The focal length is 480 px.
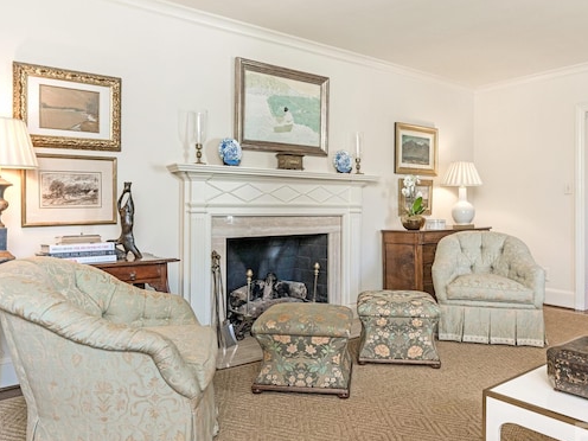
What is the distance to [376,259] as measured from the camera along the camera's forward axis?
4548mm

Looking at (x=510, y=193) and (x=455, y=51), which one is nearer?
(x=455, y=51)

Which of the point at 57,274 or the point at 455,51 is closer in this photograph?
the point at 57,274

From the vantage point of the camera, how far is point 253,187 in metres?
3.69

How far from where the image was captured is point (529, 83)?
16.4 ft

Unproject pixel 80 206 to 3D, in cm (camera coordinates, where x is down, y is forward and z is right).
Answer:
(-9, 306, -134)

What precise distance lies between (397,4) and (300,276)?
243 centimetres

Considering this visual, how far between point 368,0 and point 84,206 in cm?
229

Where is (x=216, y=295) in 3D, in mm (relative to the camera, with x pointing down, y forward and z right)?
(539, 3482, -554)

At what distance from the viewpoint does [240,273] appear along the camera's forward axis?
4.06 m

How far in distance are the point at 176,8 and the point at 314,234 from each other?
2.06 metres

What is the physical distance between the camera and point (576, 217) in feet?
15.3

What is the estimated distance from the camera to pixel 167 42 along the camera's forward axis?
3.35m

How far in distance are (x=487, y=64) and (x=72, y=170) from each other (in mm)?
3807

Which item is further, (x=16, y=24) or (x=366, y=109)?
(x=366, y=109)

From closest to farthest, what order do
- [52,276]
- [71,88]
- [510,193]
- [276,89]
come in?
[52,276], [71,88], [276,89], [510,193]

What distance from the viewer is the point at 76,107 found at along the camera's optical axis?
9.94 ft

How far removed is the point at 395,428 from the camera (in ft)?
7.33

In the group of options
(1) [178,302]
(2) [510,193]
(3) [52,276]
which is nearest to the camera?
(3) [52,276]

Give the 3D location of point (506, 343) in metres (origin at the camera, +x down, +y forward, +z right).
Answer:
(0.91, 3.49, 1.58)

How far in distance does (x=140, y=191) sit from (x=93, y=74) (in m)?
0.80

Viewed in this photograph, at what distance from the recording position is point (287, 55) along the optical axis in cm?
394

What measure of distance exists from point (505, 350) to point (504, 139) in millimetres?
2763
